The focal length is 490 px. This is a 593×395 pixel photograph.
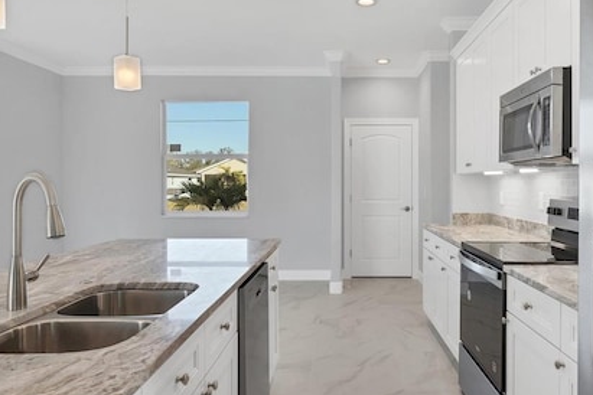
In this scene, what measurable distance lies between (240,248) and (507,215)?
7.33ft

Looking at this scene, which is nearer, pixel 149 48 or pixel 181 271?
pixel 181 271

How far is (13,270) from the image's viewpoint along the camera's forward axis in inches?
58.3

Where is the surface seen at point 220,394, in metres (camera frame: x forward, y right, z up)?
(1.70, -0.25, -0.66)

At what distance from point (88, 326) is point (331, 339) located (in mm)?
2775

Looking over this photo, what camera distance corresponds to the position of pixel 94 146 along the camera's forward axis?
6.63 metres

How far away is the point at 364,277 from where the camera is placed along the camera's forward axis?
639 cm

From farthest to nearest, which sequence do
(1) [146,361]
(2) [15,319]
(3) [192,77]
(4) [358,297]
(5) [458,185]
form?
(3) [192,77] > (4) [358,297] > (5) [458,185] > (2) [15,319] > (1) [146,361]

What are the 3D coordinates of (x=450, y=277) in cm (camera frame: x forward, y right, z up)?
(318, 102, -53)

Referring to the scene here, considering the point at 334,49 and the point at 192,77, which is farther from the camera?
the point at 192,77

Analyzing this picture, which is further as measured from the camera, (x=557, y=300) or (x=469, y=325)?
(x=469, y=325)

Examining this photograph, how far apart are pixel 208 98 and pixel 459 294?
455cm

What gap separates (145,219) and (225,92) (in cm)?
194

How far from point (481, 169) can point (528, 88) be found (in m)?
1.09

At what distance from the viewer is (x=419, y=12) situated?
4135mm

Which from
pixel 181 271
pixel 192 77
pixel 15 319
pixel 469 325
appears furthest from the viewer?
pixel 192 77

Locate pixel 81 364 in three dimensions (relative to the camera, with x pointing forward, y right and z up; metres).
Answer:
(1.03, -0.42, -0.33)

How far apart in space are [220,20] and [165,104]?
226cm

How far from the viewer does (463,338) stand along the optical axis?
108 inches

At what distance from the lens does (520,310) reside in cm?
196

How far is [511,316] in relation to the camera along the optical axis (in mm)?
2046

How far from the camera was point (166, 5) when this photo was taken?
421cm

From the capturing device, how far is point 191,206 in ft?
21.8
